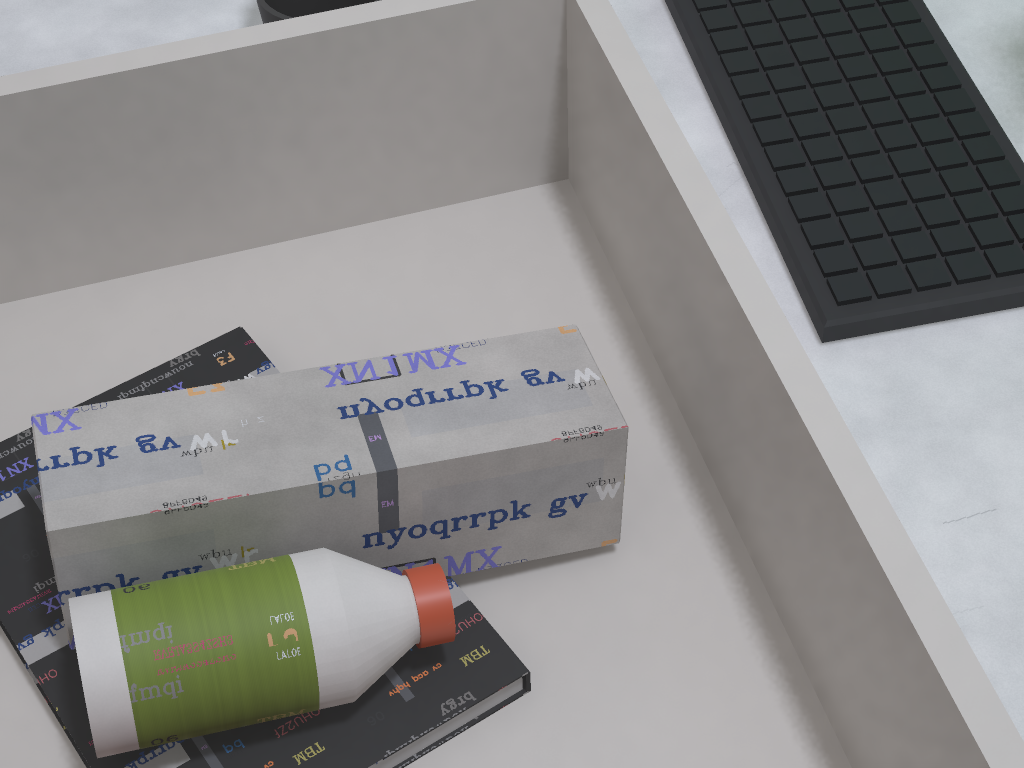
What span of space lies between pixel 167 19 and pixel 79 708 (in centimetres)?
45.9

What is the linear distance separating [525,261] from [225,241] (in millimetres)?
144

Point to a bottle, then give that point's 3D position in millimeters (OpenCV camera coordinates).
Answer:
(247, 643), at (-93, 91, 650)

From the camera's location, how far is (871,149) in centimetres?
90.2

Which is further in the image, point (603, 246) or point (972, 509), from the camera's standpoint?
point (603, 246)

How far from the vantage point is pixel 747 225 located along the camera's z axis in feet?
2.931

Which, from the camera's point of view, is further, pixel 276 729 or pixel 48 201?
pixel 48 201

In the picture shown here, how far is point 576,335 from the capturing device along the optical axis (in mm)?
755

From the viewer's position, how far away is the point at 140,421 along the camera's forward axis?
710mm

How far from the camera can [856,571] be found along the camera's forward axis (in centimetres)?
63.0

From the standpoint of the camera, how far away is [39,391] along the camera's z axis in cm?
83.0

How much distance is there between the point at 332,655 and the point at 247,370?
0.643 ft

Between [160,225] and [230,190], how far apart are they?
0.037 metres

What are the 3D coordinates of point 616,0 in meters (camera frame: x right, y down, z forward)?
(0.058, -0.212, 1.020)

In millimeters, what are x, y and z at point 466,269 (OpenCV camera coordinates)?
(-22, -54, 875)

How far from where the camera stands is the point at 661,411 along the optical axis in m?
0.810

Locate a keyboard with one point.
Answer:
[865,157]

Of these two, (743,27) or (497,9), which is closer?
(497,9)

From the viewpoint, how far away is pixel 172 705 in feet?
2.119
